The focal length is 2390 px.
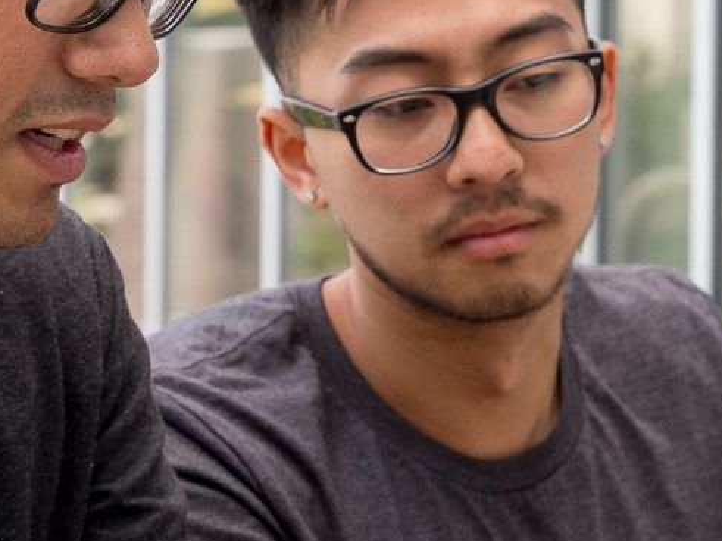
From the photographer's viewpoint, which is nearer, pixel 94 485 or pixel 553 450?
pixel 94 485

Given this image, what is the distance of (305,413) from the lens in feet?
6.65

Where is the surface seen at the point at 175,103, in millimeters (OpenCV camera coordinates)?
(-614, -555, 7969)

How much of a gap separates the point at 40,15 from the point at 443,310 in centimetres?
66

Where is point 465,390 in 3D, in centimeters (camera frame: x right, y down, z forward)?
(9, 10, 208)

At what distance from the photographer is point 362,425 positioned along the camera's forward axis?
2054 mm

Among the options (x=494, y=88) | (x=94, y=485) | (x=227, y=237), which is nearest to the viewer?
(x=94, y=485)

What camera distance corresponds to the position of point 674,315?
2361mm

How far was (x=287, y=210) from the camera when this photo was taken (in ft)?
23.4

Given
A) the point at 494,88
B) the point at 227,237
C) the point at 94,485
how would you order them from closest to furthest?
the point at 94,485 < the point at 494,88 < the point at 227,237

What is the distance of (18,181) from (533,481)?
754 mm

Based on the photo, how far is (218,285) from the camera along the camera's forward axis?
7695 mm

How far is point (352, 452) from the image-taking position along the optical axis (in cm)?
204

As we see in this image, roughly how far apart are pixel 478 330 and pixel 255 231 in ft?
17.6

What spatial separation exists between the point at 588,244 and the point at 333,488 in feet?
12.5

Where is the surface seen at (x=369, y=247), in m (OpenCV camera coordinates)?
(0.01, -0.02, 2.06)

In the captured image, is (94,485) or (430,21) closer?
(94,485)

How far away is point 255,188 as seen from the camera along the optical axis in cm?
743

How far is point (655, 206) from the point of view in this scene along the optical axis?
5614 millimetres

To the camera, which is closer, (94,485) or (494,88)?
(94,485)

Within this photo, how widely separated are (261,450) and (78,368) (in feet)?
1.05

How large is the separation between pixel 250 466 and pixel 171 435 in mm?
72

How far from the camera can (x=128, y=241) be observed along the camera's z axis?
27.4ft
